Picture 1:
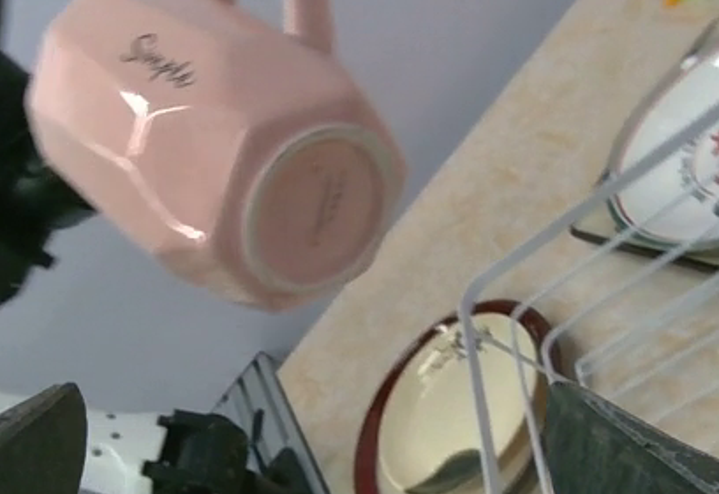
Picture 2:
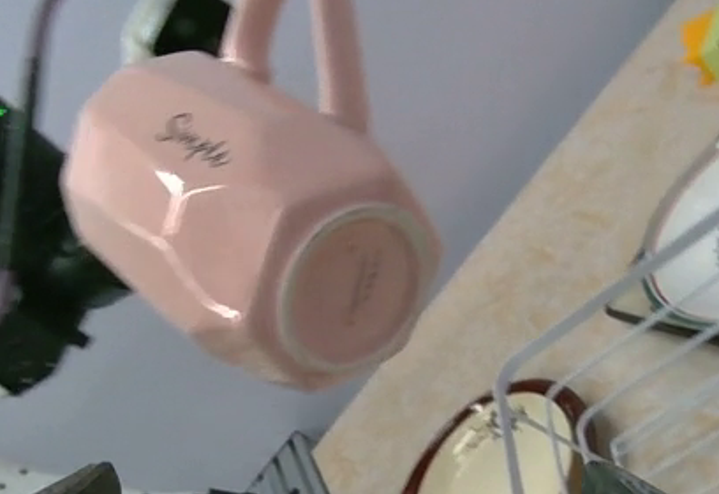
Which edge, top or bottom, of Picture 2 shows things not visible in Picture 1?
Top

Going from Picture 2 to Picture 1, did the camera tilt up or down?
Down

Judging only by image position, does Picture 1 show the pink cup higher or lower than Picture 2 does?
Higher

